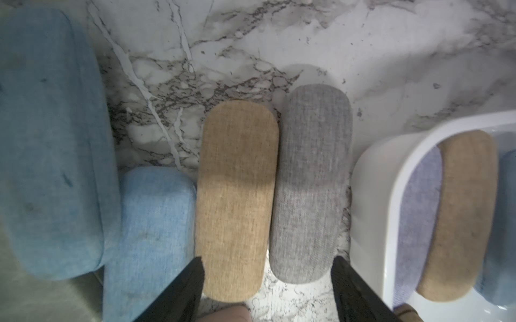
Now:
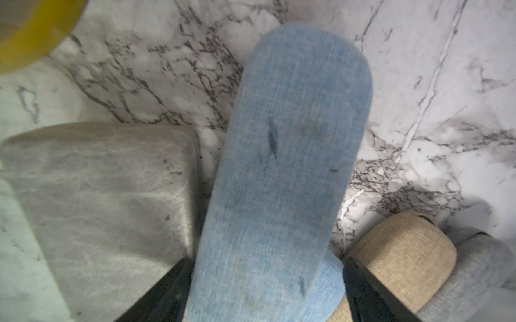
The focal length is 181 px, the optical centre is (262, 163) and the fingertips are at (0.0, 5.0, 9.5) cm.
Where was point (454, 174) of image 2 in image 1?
[253, 56]
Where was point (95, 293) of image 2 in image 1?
out of view
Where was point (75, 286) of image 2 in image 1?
out of view
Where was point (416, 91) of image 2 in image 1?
[162, 12]
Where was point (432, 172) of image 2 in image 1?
[231, 64]
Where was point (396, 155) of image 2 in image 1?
[187, 66]
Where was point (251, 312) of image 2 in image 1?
[34, 216]
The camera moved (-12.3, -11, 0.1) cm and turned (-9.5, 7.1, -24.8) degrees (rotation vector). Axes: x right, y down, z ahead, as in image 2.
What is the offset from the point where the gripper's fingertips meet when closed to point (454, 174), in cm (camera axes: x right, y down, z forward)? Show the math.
In image 1: (253, 56)
Lens distortion: small
Without the rotation = (253, 56) rotated by (9.5, -7.1, 24.8) degrees = (287, 14)
Parallax in x = 287 − 454 = -167 px
Pixels from centre = 287 − 262 = 25 px
Depth = (focal length × move right − pixels from centre × move ahead) / parallax = (181 × (-12.3) − 25 × 0.1) / (-167) = (-2226.3 − 2.5) / (-167) = -2228.8 / (-167) = 13.3 cm
Right of the camera = (x − centre x) × depth / focal length = (454 − 262) × 13.3 / 181 = 14.1 cm
Down from the camera = (y − centre y) × depth / focal length = (174 − 163) × 13.3 / 181 = 0.8 cm
From the fingertips = (right, down, depth) − fingertips = (14.1, 0.8, 13.3) − (0.0, 5.0, 9.5) = (14.1, -4.2, 3.8) cm
Between the fingers? no
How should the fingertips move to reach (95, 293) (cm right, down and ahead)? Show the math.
In image 1: out of view, so can't triangulate
Depth ≈ 9.0 cm
Right of the camera ≈ -8.4 cm
Down from the camera ≈ 6.1 cm
From the fingertips = (right, down, depth) − fingertips = (-8.4, 6.1, 9.0) − (0.0, 5.0, 9.5) = (-8.4, 1.1, -0.5) cm
Between the fingers? no
